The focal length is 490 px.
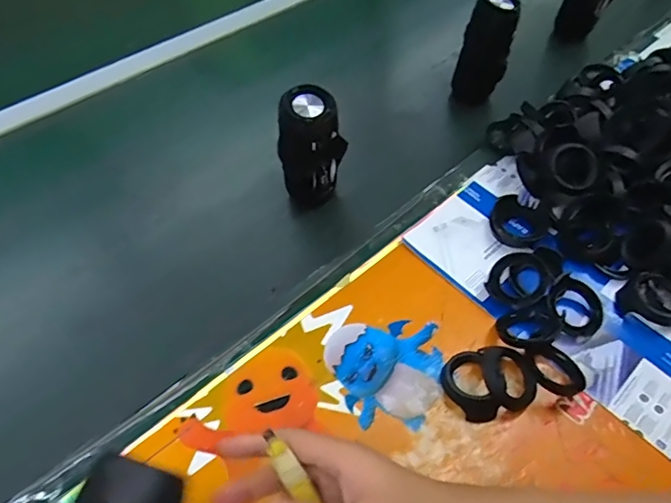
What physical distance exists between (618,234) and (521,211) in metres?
0.114

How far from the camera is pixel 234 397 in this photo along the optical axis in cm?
46.9

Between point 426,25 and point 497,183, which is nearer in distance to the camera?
point 497,183

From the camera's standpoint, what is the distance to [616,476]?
1.402 feet

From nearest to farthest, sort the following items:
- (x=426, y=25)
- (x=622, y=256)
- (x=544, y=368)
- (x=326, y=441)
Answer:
(x=326, y=441), (x=544, y=368), (x=622, y=256), (x=426, y=25)

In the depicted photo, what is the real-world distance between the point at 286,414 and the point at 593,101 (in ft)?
1.804

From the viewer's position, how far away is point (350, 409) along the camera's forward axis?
1.524ft

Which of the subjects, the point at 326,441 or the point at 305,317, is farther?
the point at 305,317

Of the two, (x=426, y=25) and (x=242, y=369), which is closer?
(x=242, y=369)

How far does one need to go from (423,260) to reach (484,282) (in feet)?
0.242

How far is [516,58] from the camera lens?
3.441 feet

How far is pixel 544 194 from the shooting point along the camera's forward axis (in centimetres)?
57.6

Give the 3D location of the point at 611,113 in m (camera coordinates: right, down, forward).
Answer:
(0.349, -0.174, 0.611)

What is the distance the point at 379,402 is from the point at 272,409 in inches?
4.05

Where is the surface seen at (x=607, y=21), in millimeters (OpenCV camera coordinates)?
(467, -394, 828)

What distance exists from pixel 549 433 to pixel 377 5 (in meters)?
1.098

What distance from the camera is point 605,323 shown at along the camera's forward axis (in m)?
0.515

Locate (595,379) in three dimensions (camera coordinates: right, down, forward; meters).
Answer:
(0.257, 0.127, 0.476)

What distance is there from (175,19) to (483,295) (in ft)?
4.542

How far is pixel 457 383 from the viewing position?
483 millimetres

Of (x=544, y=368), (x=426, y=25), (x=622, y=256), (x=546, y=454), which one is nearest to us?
(x=546, y=454)

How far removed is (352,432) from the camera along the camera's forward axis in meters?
0.455

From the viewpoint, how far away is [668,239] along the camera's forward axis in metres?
0.523
